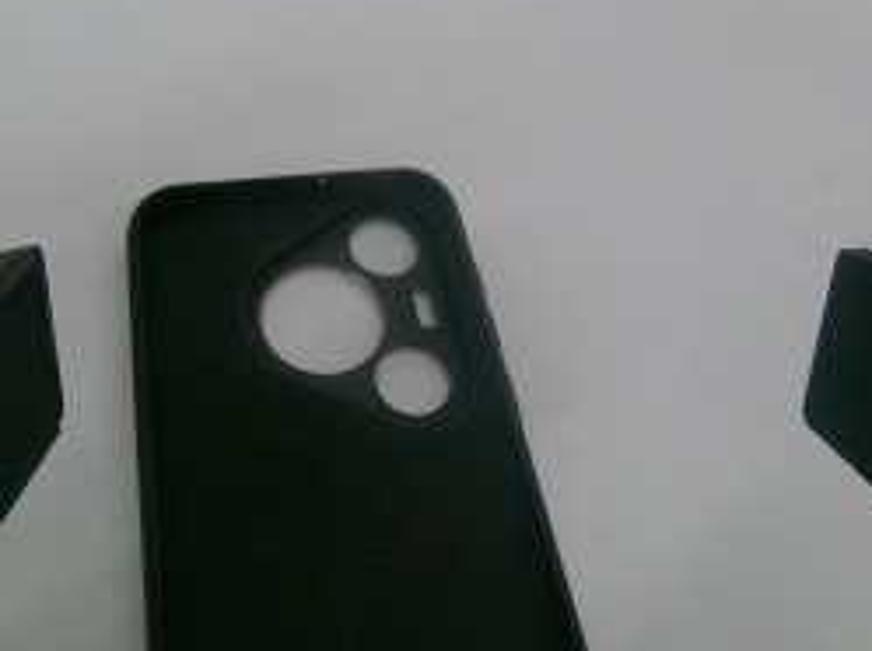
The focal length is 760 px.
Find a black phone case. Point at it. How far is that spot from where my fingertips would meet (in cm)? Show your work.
Where the fingertips would meet: at (418, 276), depth ≈ 11.2 cm
Black phone case: at (351, 561), depth ≈ 15.2 cm
Forward = object depth - fingertip depth = 15.2 - 11.2 = 4.0 cm
Right of the fingertips ≈ -1.0 cm
Down from the fingertips ≈ 5.8 cm
Straight-line distance = sqrt(forward^2 + right^2 + down^2) = sqrt(4.0^2 + (-1.0)^2 + 5.8^2) = 7.1 cm
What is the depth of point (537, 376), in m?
0.181
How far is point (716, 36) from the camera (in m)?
0.258
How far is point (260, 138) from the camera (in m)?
0.208
